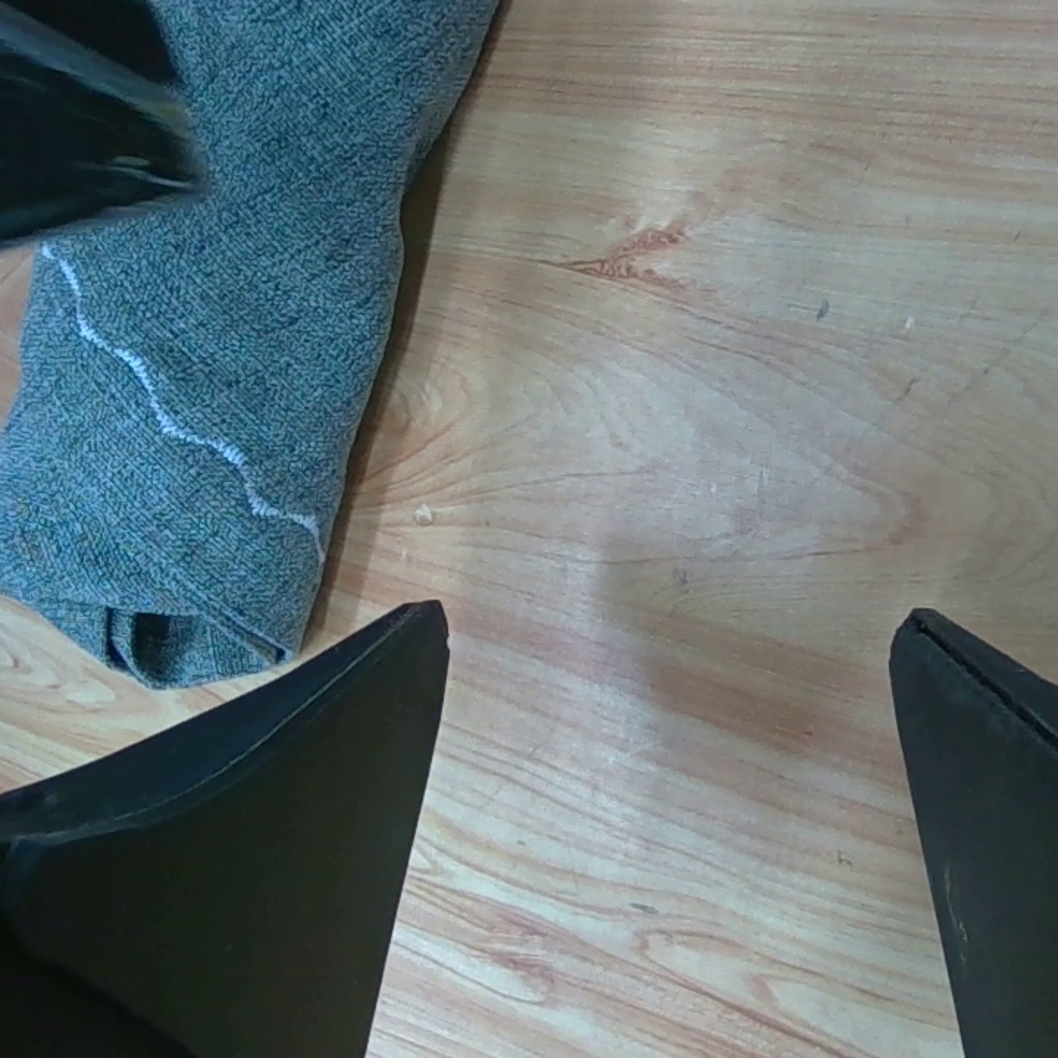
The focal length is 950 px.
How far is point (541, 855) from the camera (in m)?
0.191
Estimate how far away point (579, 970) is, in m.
0.190
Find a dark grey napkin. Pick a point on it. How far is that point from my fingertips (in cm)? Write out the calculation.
Where the fingertips would meet: pixel (662, 634), depth ~ 14.9 cm
Dark grey napkin: pixel (146, 523), depth ~ 17.6 cm
Ahead = object depth - fingertip depth = 17.6 - 14.9 = 2.7 cm
Right of the fingertips ~ -9.7 cm
Down from the fingertips ~ -1.7 cm
Total distance = sqrt(ahead**2 + right**2 + down**2) = sqrt(2.7**2 + (-9.7)**2 + (-1.7)**2) = 10.2 cm
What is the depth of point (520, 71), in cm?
18.2
